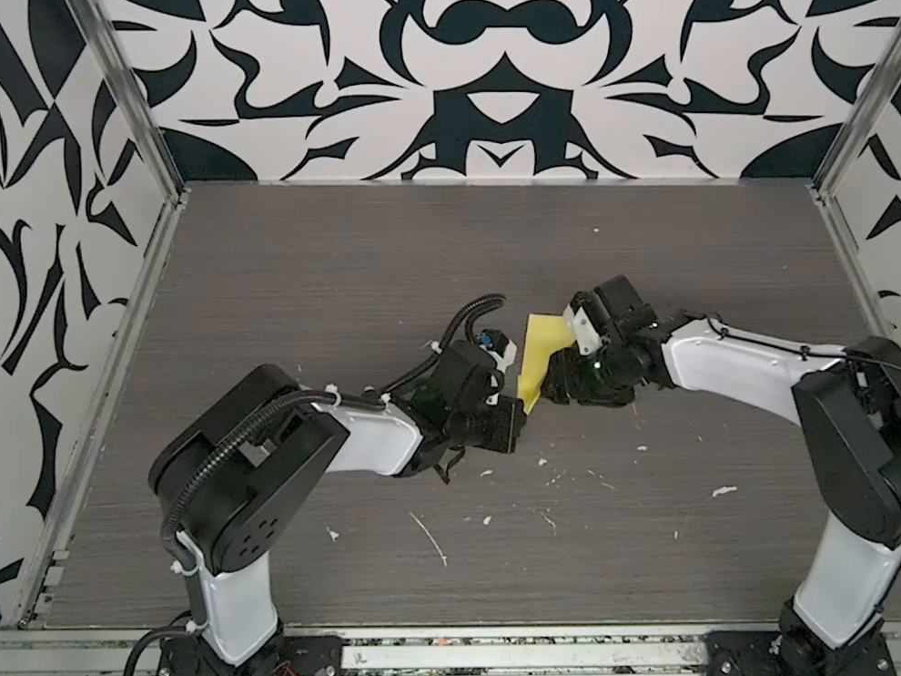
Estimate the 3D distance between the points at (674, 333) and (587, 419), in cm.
29.6
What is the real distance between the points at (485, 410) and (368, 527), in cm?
21.1
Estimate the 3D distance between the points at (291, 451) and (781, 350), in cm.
40.7
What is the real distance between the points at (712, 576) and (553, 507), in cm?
20.1
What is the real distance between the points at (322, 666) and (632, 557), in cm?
37.8
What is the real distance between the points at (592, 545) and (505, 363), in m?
0.24
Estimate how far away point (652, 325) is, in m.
0.73
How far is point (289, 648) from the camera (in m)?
0.77
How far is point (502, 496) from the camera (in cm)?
88.8
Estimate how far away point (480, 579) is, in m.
0.83
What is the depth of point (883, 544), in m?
0.50
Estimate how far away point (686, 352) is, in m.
0.68
